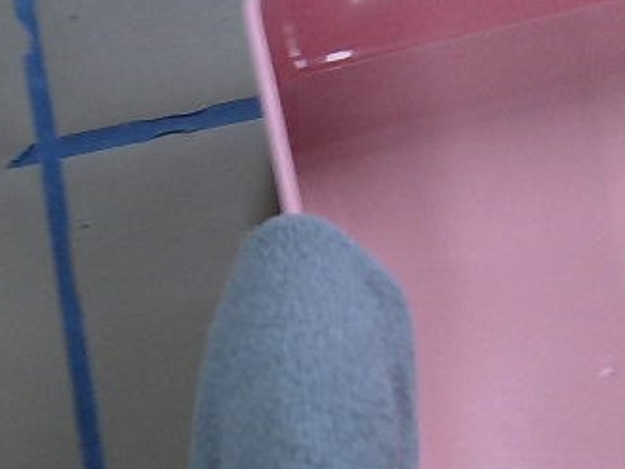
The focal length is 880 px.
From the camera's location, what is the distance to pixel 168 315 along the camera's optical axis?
0.391m

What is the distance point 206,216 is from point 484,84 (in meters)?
0.135

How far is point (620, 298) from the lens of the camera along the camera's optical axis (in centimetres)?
39.5

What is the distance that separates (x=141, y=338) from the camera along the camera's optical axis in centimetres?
38.9

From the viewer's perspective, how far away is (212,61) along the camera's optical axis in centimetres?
40.3

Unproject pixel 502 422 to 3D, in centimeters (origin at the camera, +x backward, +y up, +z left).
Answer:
(-38.8, -8.1, -8.2)

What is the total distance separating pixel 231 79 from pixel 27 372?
0.162m

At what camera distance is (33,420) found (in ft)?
1.260

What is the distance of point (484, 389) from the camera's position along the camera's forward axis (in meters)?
0.389

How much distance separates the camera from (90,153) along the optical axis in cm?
39.8

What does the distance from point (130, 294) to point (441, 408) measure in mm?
146

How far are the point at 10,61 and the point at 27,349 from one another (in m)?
0.133

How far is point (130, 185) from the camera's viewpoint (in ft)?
1.301

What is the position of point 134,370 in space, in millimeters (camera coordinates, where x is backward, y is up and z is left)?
(-388, -61, 80)

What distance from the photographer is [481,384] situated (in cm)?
38.9

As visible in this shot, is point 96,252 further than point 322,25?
Yes

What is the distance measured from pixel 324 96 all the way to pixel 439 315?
0.109 metres

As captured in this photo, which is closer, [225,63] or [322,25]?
[322,25]

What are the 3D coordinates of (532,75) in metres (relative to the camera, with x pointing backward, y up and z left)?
(-0.404, 0.069, -0.095)

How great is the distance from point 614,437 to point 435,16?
7.62 inches
